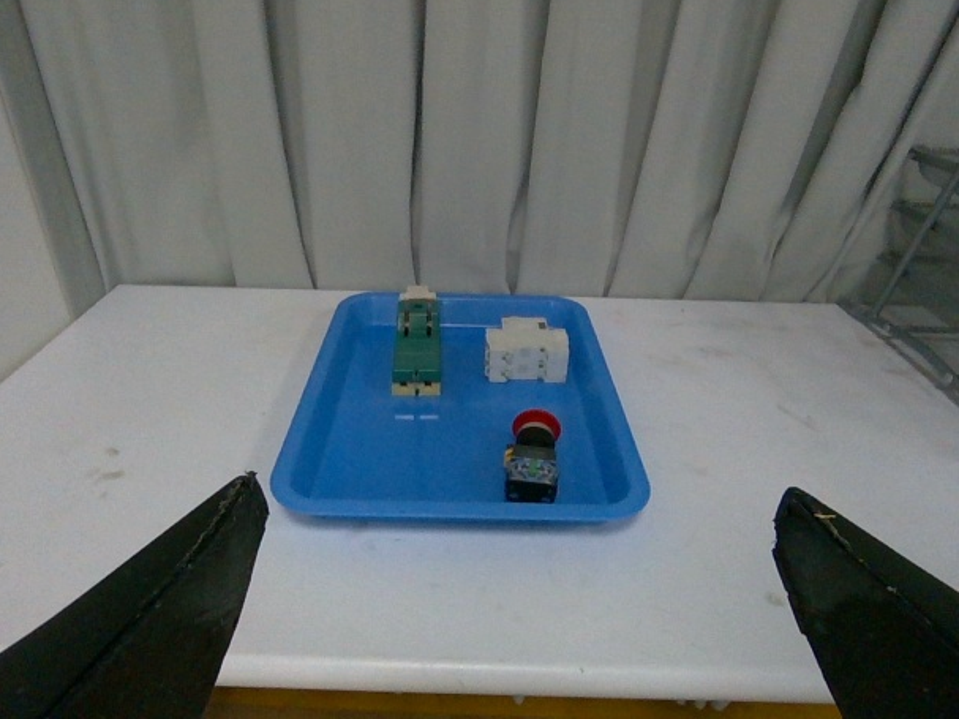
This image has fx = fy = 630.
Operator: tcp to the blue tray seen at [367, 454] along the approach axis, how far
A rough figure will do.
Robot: 13in
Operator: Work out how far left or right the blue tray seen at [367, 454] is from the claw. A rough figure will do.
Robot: left: 3in
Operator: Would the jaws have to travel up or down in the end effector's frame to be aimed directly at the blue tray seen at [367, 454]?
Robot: down
